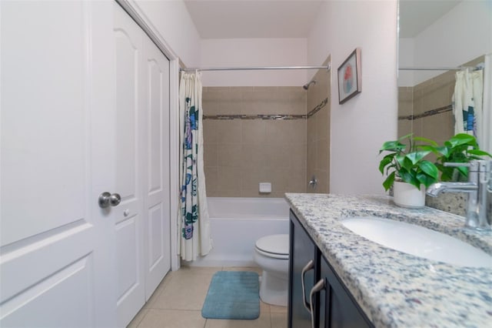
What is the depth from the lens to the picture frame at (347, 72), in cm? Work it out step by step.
Edges: (358, 47), (339, 104)
Physical size parallel to the image plane ≈ 40.8 cm
Size in pixels = √((358 − 339)² + (104 − 47)²) = 60 px
Focal length ≈ 200 px
Distance from the camera = focal length × physical size ÷ size in pixels = 200 × 40.8 ÷ 60 = 136.0 cm
